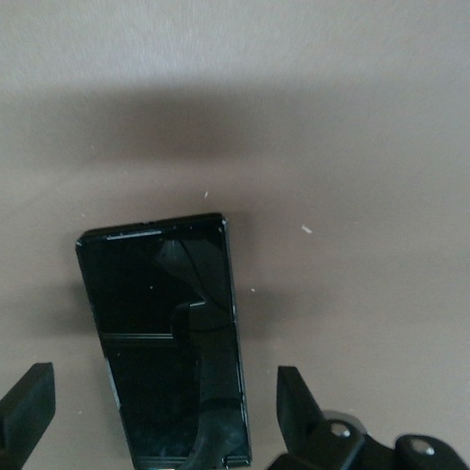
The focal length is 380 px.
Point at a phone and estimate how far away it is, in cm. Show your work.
Pixel: (158, 279)
Edges: (104, 353), (238, 338)
Apparent size = sqrt((238 - 104)^2 + (353 - 338)^2) = 135 px
Actual size: about 7.0 cm
Depth = focal length * actual size / apparent size = 380 * 7.0 / 135 = 19.7 cm
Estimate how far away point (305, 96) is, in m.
0.16
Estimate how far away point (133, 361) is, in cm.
20.0
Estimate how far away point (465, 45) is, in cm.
15.8
